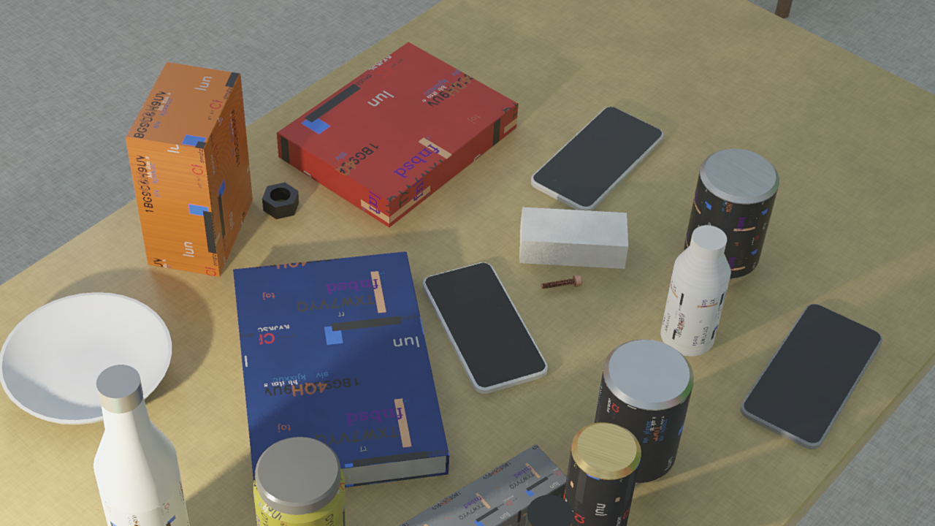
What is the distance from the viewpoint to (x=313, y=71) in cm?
273.0

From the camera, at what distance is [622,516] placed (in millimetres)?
1136

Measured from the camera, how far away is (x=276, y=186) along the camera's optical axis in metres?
1.454

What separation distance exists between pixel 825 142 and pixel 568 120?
275 mm

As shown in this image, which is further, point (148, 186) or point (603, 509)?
point (148, 186)

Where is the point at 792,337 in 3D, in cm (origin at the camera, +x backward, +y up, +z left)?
(-135.4, -6.9, -30.2)

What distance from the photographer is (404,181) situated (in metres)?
1.440

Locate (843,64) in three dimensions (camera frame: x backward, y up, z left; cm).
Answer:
(-165.1, 22.4, -42.5)

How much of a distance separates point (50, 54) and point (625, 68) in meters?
1.473

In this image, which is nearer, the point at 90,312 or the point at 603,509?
the point at 603,509

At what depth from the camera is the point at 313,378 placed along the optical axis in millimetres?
1273

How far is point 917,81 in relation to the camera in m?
2.778

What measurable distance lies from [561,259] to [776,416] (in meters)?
0.260

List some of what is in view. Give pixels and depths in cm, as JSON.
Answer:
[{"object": "nut", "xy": [280, 194], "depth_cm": 146.1}, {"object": "can", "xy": [647, 400], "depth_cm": 116.6}]

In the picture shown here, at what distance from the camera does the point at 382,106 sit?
1517 millimetres

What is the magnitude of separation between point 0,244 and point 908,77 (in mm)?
1685

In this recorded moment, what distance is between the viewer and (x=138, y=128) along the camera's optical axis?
1.287 metres

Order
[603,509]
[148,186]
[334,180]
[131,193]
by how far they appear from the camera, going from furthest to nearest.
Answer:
1. [131,193]
2. [334,180]
3. [148,186]
4. [603,509]
